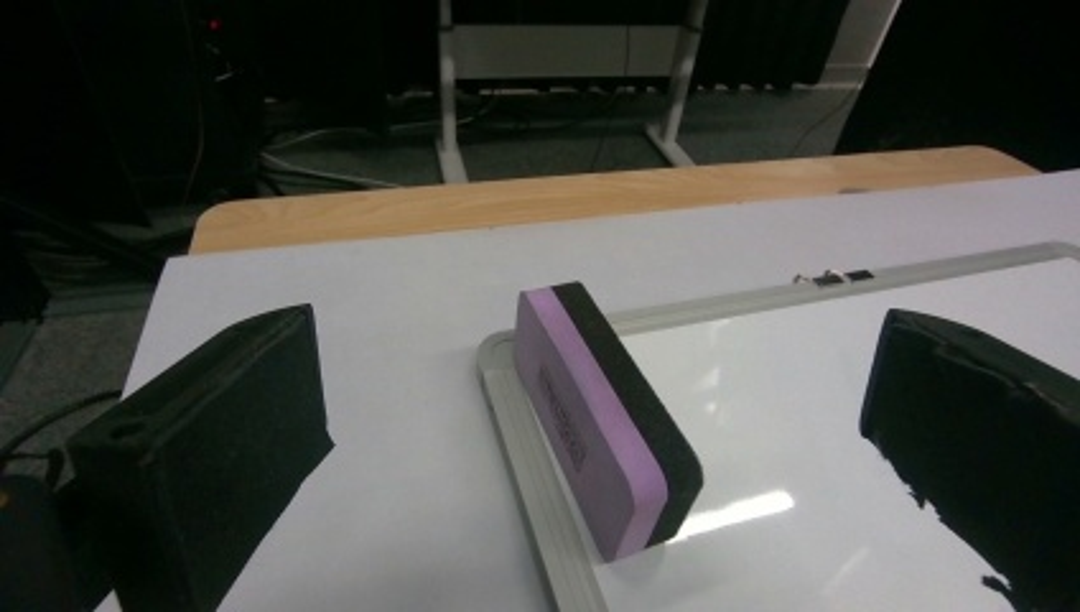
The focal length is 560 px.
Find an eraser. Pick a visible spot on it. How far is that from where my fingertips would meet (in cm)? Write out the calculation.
Where the fingertips would meet: pixel (587, 343), depth ≈ 11.4 cm
Eraser: pixel (620, 447), depth ≈ 18.5 cm
Forward = object depth - fingertip depth = 18.5 - 11.4 = 7.1 cm
Right of the fingertips ≈ 1.7 cm
Down from the fingertips ≈ 3.9 cm
Total distance = √(forward² + right² + down²) = √(7.1² + 1.7² + 3.9²) = 8.3 cm
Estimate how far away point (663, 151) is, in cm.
185.7
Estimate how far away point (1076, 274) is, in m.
0.378
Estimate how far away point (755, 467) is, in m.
0.242
